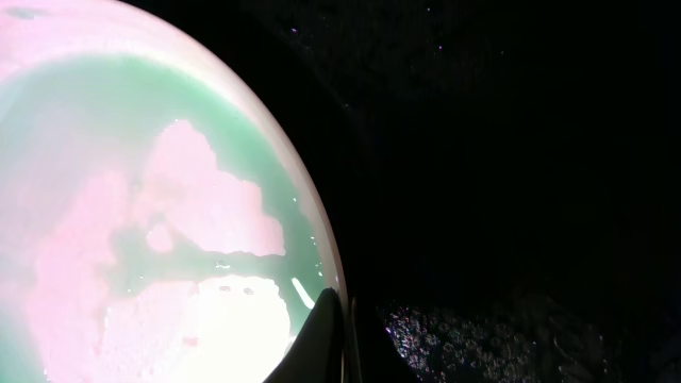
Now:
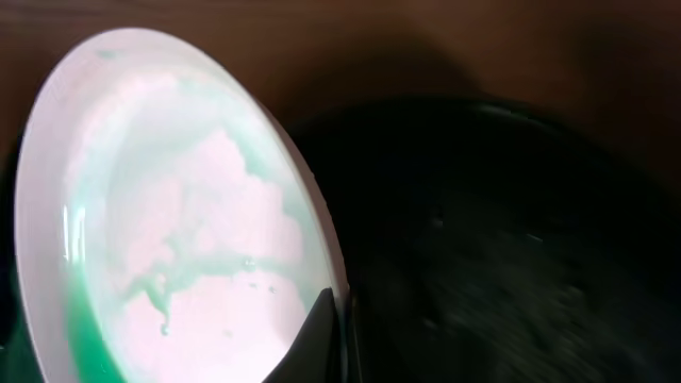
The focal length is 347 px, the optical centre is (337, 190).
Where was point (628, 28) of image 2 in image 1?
out of view
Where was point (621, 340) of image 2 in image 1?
[655, 272]
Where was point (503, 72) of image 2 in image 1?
out of view
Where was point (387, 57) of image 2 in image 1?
out of view
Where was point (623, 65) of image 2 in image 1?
out of view
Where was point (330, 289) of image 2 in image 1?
on the gripper
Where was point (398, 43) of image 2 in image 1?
out of view
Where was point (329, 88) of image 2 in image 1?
out of view
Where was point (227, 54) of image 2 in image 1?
out of view
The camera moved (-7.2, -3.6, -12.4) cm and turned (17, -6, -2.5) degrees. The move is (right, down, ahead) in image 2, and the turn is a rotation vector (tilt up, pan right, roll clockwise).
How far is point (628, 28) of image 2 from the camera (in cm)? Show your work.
In image 1: out of view, so can't triangulate
Depth: about 22.5 cm
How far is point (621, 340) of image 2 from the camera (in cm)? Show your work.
In image 1: (655, 272)
Lens distortion: small
With the camera's turn undone = (655, 272) rotated by (-17, 6, 2.5) degrees = (778, 432)
Shift in x = 778 - 621 = 157 px
Pixels from centre = 778 - 337 = 441 px
Depth = (focal length * move right - pixels from centre * move ahead) / shift = (347 * (-7.2) - 441 * (-12.4)) / 157 = (-2498.4 - (-5468.4)) / 157 = 2970 / 157 = 18.9 cm
